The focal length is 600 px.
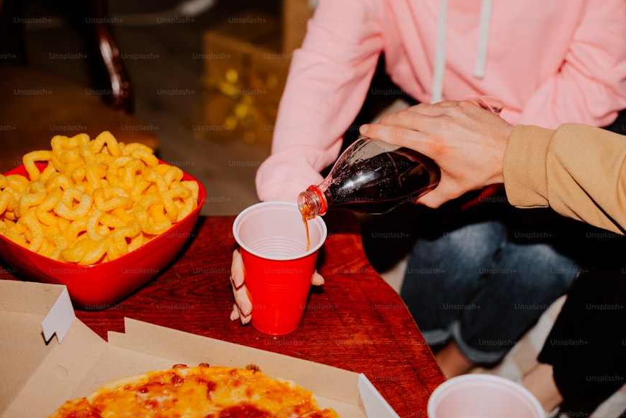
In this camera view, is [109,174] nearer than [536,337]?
Yes

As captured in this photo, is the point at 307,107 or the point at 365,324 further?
the point at 307,107

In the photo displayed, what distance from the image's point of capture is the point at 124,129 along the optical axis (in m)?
1.59

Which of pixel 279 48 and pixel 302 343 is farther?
pixel 279 48

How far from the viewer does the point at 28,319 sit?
89 cm

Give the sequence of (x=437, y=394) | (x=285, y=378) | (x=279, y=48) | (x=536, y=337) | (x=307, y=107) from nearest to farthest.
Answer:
1. (x=437, y=394)
2. (x=285, y=378)
3. (x=307, y=107)
4. (x=536, y=337)
5. (x=279, y=48)

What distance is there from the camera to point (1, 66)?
5.81ft

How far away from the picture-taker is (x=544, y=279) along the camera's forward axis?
1376 mm

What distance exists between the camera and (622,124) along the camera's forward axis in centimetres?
138

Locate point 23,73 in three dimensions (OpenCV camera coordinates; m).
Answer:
(-0.84, -0.39, 1.75)

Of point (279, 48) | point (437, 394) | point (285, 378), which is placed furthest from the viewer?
point (279, 48)

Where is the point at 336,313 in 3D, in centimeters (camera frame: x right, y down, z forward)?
(4, 17, 101)

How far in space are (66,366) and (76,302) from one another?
4.8 inches

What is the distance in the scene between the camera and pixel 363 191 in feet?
3.12

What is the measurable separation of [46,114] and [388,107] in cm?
90

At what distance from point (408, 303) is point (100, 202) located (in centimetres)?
85

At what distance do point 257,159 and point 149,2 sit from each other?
201cm

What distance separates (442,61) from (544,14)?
0.22m

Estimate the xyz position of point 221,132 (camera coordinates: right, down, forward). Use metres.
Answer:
(-0.45, -0.38, 2.96)

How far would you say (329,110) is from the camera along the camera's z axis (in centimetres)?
124

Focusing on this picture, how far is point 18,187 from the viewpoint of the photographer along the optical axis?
0.98m

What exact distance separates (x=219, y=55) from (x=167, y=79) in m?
0.52

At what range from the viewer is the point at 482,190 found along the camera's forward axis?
127 centimetres
